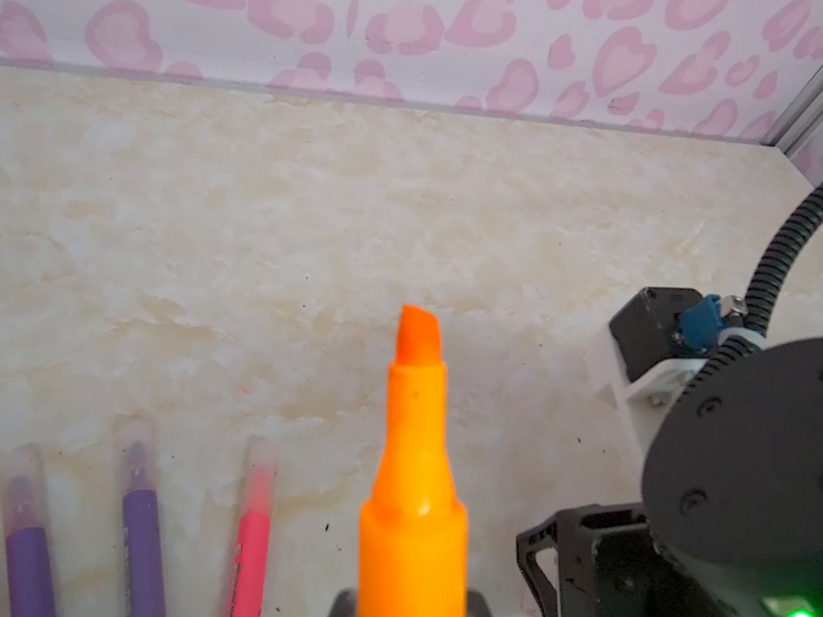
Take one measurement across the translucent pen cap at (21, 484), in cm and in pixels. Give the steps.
True span ~ 3.7 cm
Edges: (18, 447), (26, 527)
Span in the image = sqrt((26 - 18)**2 + (527 - 447)**2) = 80 px
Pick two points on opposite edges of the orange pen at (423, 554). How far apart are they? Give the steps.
True span ~ 1.4 cm
Edges: (360, 553), (467, 556)
Span in the image = sqrt((467 - 360)**2 + (556 - 553)**2) = 107 px
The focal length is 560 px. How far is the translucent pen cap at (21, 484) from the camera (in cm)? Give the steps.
Distance = focal length * true span / span in the image = 560 * 3.7 / 80 = 25.9 cm
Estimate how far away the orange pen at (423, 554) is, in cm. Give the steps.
Distance = focal length * true span / span in the image = 560 * 1.4 / 107 = 7.3 cm
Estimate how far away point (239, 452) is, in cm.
30.2
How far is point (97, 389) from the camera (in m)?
0.30
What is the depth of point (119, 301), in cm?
33.7
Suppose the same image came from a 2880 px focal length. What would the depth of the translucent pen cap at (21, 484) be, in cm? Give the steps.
Distance = focal length * true span / span in the image = 2880 * 3.7 / 80 = 133.2 cm
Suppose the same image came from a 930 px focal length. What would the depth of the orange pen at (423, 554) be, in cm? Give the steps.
Distance = focal length * true span / span in the image = 930 * 1.4 / 107 = 12.2 cm
